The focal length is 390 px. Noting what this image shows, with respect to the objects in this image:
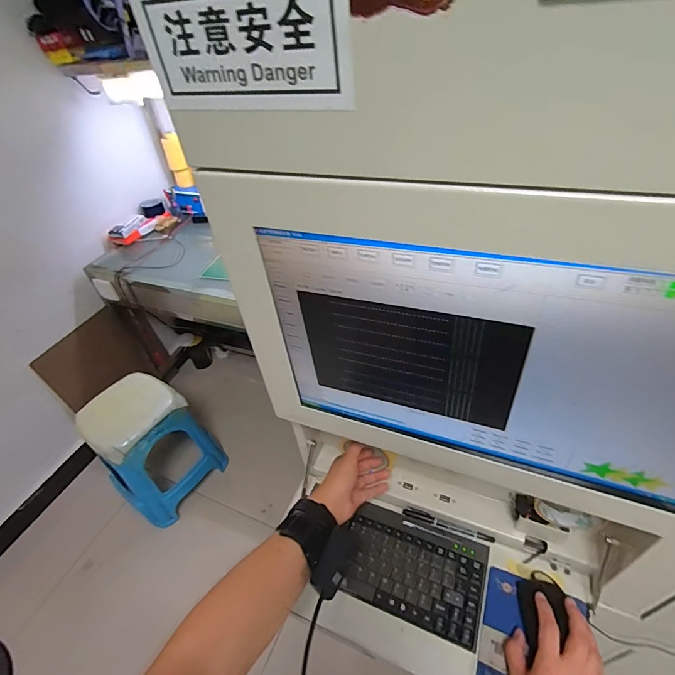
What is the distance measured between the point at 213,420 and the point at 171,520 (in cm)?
54.0

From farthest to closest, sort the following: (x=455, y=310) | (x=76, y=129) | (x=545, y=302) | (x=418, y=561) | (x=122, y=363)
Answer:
1. (x=122, y=363)
2. (x=76, y=129)
3. (x=418, y=561)
4. (x=455, y=310)
5. (x=545, y=302)

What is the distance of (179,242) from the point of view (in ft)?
5.746

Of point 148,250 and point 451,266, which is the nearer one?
point 451,266

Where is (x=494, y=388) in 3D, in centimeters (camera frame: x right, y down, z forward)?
(14.8, 4.8, 36.7)

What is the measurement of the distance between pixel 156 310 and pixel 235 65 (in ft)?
5.853

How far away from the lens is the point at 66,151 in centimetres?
154.1

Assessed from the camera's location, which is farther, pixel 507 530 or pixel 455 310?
pixel 507 530

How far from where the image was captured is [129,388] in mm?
1505

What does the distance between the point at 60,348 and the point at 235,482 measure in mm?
979

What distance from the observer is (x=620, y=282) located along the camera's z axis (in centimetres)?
25.8

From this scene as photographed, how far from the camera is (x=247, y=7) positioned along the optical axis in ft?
0.745

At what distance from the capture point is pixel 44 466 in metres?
1.658

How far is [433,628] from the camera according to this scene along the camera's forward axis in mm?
524

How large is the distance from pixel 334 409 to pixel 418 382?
0.137 meters

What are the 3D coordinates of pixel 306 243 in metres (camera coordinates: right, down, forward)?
(-0.027, -0.081, 0.339)

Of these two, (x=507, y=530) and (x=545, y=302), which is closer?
(x=545, y=302)

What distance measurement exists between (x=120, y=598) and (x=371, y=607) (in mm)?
1412

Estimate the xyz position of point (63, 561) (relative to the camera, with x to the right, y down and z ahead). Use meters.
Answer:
(-1.019, 0.835, 1.455)

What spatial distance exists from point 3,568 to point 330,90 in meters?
2.034

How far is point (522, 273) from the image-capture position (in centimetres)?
28.2

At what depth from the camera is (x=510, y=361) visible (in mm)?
339

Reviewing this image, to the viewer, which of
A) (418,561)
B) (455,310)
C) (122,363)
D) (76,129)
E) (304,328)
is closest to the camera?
(455,310)
